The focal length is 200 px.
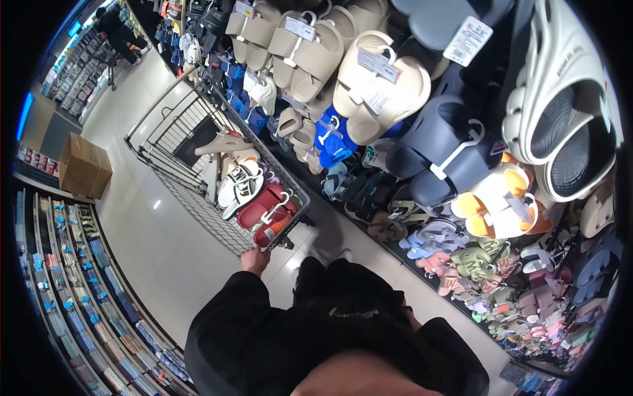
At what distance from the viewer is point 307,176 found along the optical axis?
1402mm

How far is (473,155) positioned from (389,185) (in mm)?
521

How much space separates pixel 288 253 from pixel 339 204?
50.9 cm

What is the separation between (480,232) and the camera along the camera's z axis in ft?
1.57

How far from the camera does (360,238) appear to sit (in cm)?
146.2

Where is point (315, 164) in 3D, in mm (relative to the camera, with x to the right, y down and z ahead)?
(-33, -154, 1117)

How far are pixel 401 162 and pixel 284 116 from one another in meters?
0.59

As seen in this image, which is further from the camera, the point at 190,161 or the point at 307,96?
the point at 190,161

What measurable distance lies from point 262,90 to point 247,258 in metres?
0.68

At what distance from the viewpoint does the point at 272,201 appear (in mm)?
800

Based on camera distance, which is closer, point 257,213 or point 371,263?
point 257,213

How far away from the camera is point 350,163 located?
1059 millimetres

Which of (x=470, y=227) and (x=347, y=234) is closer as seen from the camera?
(x=470, y=227)

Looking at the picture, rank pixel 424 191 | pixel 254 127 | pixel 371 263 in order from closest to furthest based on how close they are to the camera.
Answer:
pixel 424 191 < pixel 254 127 < pixel 371 263

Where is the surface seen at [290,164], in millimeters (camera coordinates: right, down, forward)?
(-227, -208, 1449)

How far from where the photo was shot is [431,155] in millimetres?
394

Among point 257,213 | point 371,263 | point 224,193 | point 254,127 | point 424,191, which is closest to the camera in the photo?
point 424,191

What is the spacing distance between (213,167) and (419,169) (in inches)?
32.42

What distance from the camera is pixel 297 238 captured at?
56.45 inches

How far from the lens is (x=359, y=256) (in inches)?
56.90

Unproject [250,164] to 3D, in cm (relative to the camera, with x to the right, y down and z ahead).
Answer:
(-32.8, -13.3, 88.9)

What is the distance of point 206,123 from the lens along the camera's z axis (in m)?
0.82

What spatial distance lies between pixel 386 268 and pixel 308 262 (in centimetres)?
81.6
